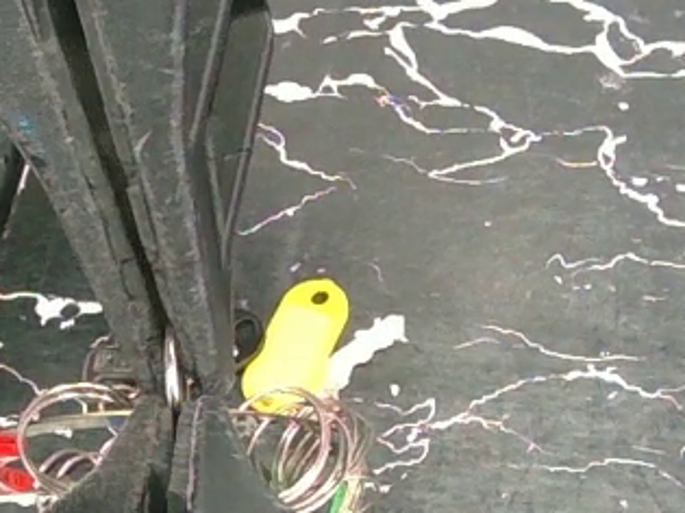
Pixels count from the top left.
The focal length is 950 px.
### Tell me the distance from the viewpoint to the spot at (72, 24). Answer in mm.
137 millimetres

### How far is the spot at (53, 190) to the spot at (475, 90)? Answer in mm.
238 millimetres

### Please give distance of the spot at (612, 414) from the spot at (185, 253). Answer in mm.
191 millimetres

### Which is nearer in depth, the spot at (53, 190) or the spot at (475, 90)?
the spot at (53, 190)

### Guess how far the spot at (612, 414) is from the lens. Answer in mm.
292 millimetres

### The spot at (272, 429) farther than the spot at (185, 253) by? Answer in mm.
139 millimetres

### Checking: how far is the spot at (496, 333) from my camera right now? Answer in mm.
304 millimetres

### Kindly provide the distance between the spot at (72, 24) and the spot at (272, 429). Answer in mm.
165 millimetres

